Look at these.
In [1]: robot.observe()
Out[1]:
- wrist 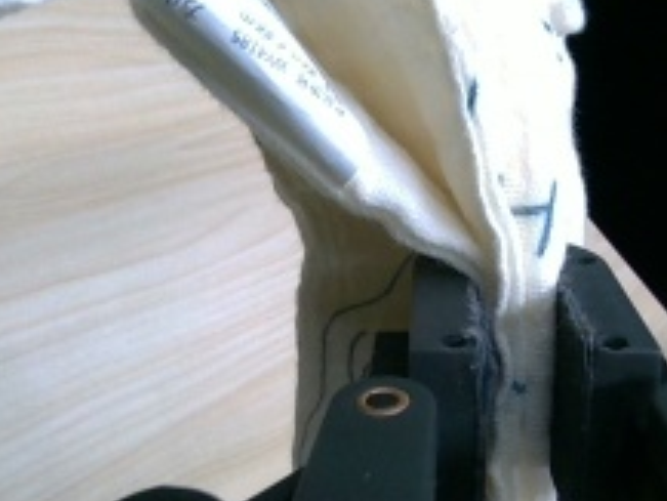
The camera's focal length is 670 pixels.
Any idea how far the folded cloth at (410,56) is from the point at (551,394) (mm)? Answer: approx. 50mm
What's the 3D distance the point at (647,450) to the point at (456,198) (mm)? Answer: approx. 40mm
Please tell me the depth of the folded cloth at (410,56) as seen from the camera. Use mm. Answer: approx. 88mm
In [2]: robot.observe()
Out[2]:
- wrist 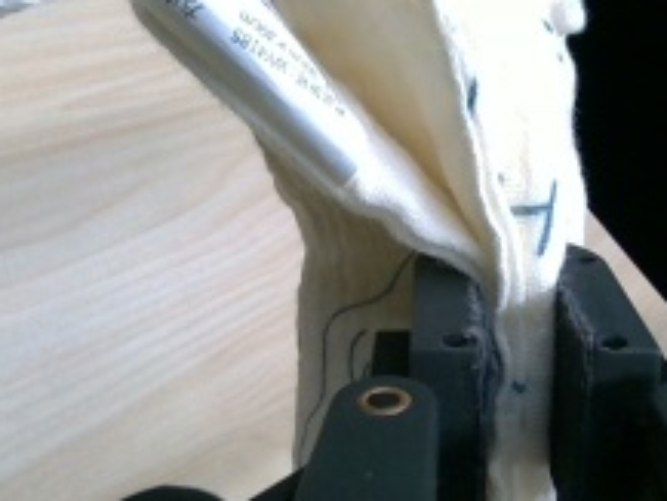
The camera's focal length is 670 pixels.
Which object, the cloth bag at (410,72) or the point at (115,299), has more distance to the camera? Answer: the point at (115,299)
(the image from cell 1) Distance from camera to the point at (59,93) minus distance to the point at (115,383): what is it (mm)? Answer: approx. 77mm
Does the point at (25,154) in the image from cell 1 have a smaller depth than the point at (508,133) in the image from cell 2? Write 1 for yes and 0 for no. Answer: 0
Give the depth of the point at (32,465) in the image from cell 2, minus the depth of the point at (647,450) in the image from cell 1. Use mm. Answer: 174mm
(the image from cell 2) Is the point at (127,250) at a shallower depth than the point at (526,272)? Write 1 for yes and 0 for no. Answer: 0
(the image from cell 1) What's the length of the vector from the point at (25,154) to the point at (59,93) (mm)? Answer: approx. 47mm
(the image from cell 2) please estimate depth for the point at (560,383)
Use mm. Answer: approx. 84mm
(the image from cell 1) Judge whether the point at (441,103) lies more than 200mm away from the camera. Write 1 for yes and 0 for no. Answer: 0
